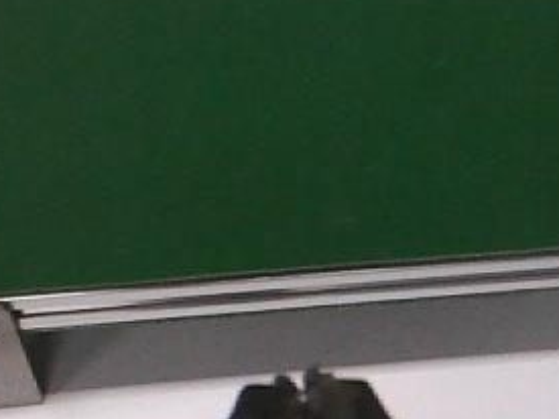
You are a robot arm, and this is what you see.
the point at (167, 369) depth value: 36 centimetres
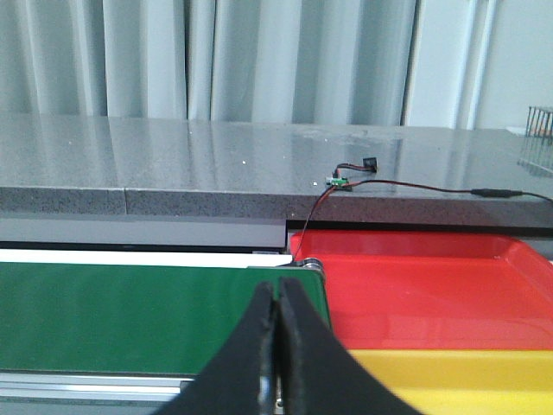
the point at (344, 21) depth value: 116 centimetres
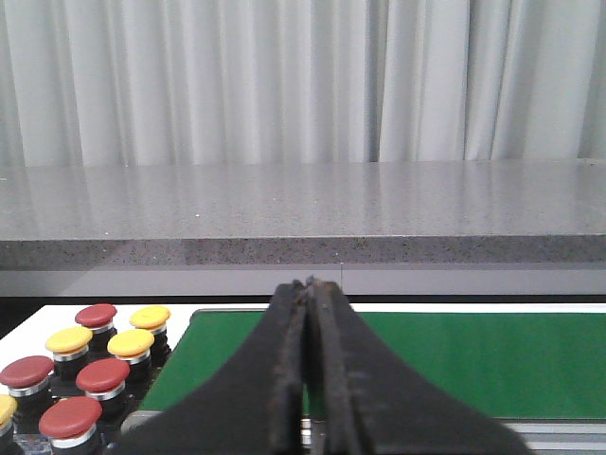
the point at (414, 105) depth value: 126 centimetres
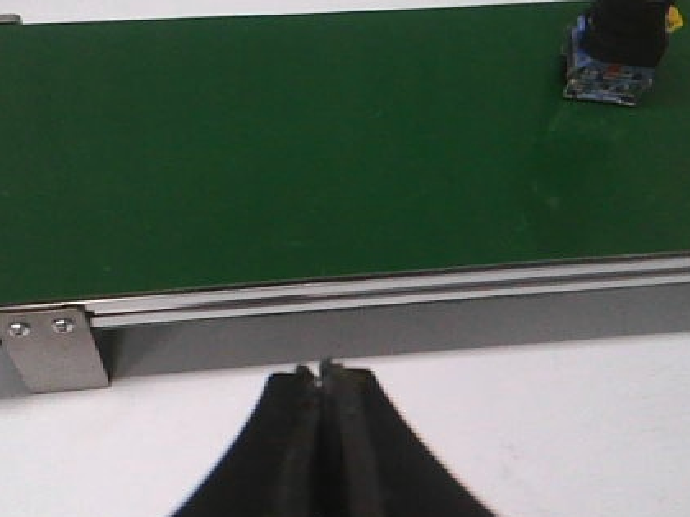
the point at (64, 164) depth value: 32 centimetres
